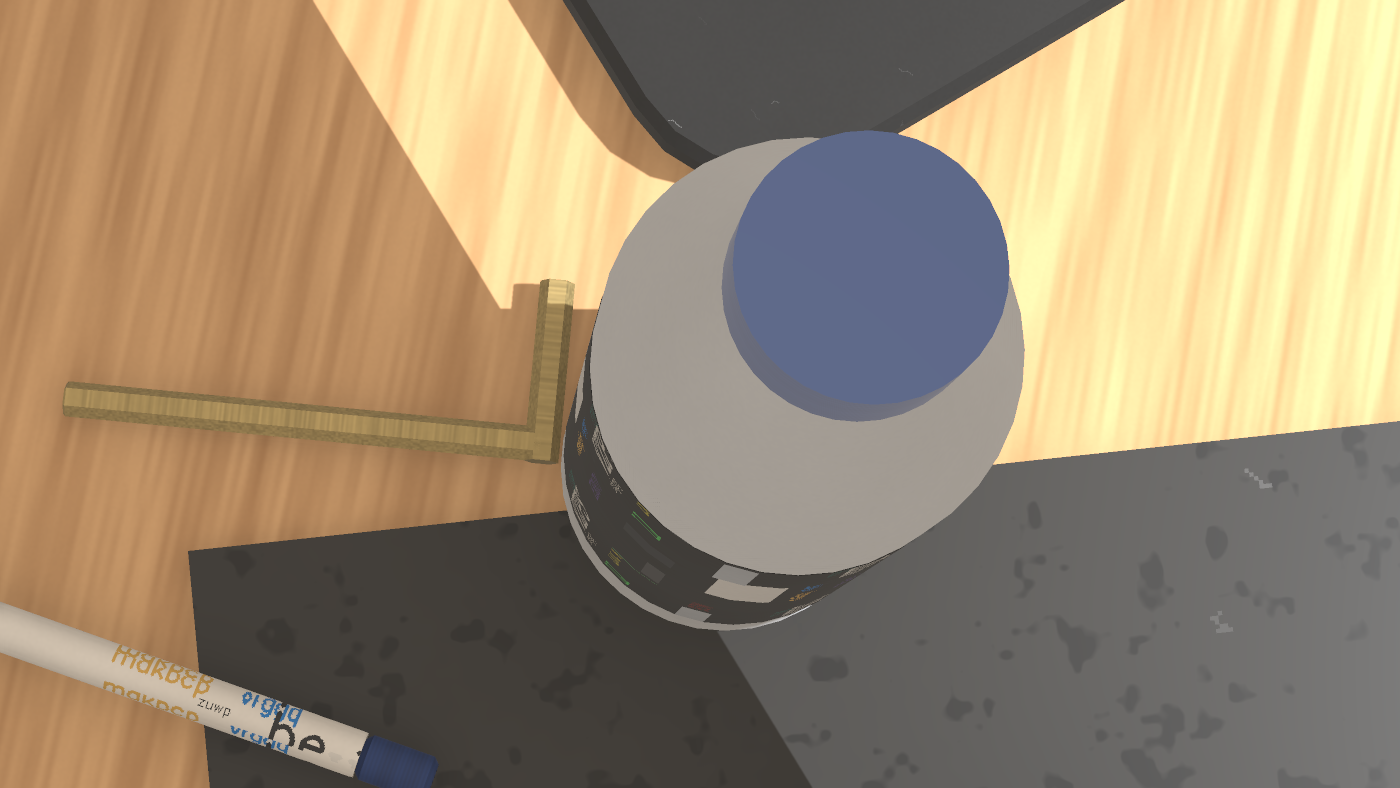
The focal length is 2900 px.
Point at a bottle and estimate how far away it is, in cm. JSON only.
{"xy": [791, 376], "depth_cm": 30.9}
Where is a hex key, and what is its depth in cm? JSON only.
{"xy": [361, 422], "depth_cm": 47.6}
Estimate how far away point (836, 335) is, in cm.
31.0
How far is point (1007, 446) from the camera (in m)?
0.489
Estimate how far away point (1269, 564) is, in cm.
48.7
